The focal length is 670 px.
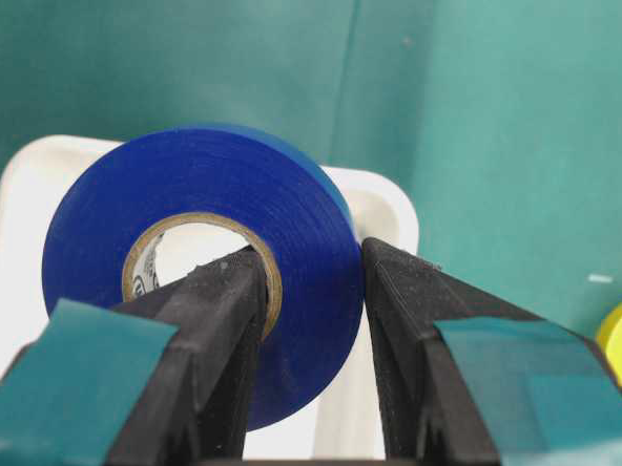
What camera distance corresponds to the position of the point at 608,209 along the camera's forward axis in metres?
0.37

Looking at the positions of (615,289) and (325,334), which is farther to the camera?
(615,289)

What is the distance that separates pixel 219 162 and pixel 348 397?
254 mm

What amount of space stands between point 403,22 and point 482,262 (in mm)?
147

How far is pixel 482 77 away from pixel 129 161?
0.29m

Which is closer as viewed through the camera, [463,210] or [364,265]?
[364,265]

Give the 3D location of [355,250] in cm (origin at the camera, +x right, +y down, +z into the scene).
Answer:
(1.0, 0.4, 14.8)

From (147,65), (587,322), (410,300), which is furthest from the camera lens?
(147,65)

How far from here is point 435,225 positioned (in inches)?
14.78

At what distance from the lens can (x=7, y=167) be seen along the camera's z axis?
0.36 meters

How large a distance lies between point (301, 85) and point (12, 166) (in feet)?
0.55

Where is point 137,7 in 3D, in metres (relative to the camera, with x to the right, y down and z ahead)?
(-0.106, -0.137, 0.405)

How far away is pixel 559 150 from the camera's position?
377 millimetres

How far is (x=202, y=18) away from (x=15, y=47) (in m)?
0.12

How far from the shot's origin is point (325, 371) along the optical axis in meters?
0.16

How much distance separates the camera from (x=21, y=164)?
361mm

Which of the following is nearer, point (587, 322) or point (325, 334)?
point (325, 334)

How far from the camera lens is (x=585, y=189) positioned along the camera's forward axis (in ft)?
1.23

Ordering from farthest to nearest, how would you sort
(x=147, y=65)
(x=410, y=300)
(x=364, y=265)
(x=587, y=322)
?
1. (x=147, y=65)
2. (x=587, y=322)
3. (x=364, y=265)
4. (x=410, y=300)

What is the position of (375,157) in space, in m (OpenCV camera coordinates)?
(0.037, -0.043, 0.383)

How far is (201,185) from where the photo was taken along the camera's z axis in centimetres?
14.4

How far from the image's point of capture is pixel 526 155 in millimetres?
377

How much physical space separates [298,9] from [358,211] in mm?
130
